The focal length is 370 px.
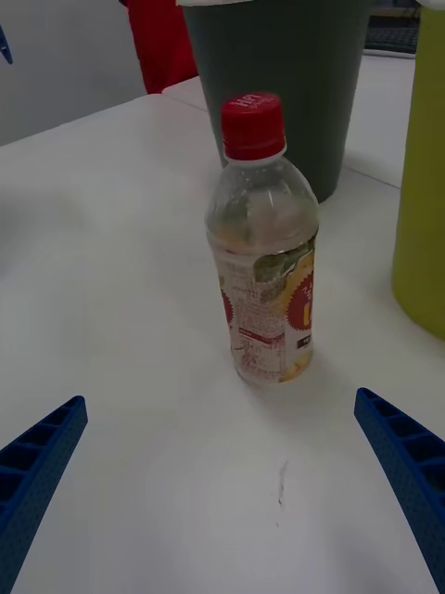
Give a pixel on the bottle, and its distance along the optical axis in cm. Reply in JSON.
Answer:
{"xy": [264, 245], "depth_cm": 20.1}

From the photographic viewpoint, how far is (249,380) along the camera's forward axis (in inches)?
11.88

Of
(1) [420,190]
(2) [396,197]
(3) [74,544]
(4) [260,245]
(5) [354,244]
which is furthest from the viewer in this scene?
(2) [396,197]

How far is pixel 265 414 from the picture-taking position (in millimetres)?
287

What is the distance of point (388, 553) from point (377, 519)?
0.018 m

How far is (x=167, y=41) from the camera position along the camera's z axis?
41.12 inches

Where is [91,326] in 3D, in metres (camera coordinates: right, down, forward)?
(-0.134, 0.028, 0.382)

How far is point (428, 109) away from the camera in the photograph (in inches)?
9.16

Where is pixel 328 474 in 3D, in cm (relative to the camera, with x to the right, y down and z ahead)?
(7.6, 12.0, 24.9)

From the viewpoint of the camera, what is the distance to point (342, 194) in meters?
0.490

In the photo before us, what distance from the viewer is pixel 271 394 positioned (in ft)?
0.979

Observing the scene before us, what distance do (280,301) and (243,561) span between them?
162 millimetres

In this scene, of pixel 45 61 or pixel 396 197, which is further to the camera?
pixel 45 61

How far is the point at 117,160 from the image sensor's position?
0.671 m

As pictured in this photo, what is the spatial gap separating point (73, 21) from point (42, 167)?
0.974m

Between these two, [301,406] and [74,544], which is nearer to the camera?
[74,544]

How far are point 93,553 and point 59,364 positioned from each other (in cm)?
17.1

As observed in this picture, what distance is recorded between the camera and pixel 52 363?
34.9 centimetres
